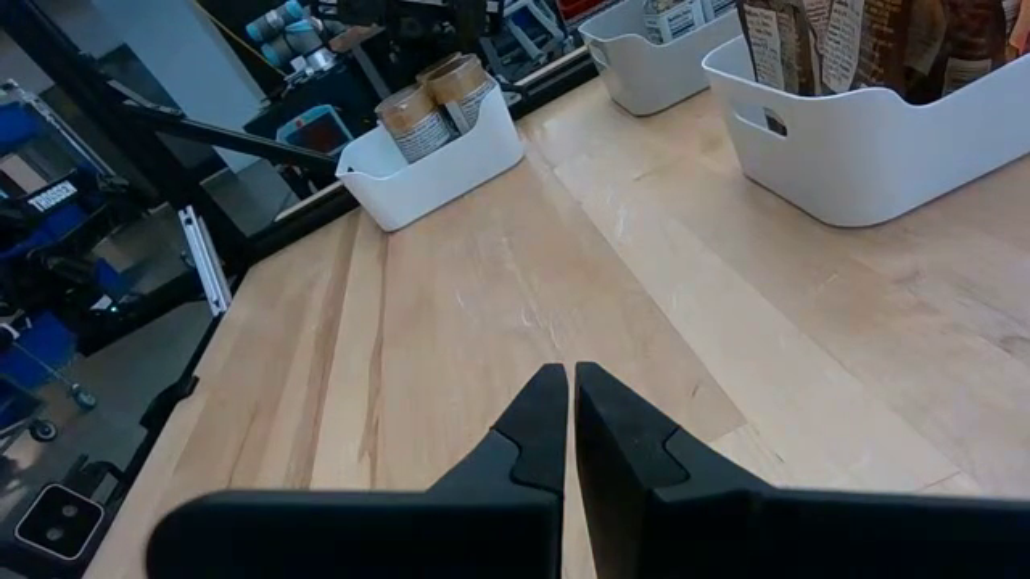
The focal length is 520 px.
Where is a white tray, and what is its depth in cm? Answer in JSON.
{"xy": [403, 190], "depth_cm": 55.6}
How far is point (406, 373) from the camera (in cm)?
35.9
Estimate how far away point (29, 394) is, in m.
3.048
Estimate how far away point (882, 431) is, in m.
0.191
